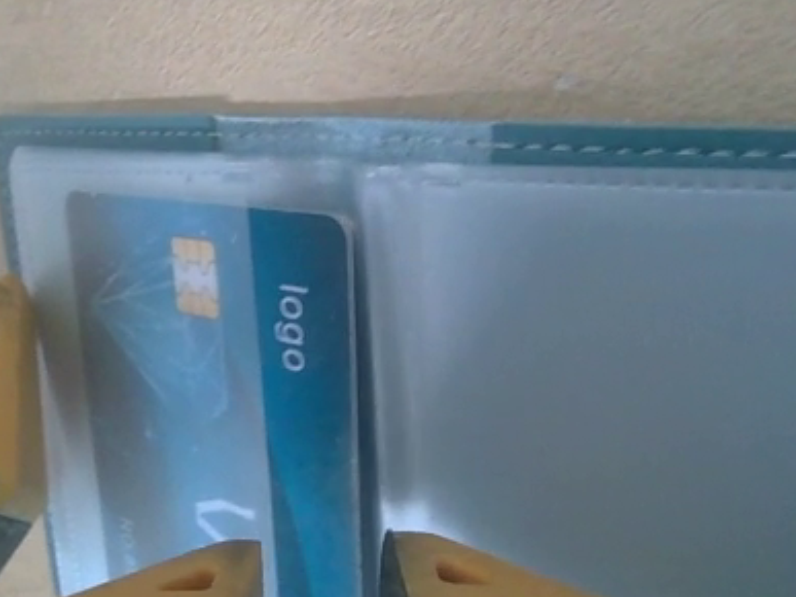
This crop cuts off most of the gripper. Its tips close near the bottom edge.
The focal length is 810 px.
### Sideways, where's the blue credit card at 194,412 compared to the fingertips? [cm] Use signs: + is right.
-2.1

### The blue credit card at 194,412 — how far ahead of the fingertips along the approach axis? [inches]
1.4

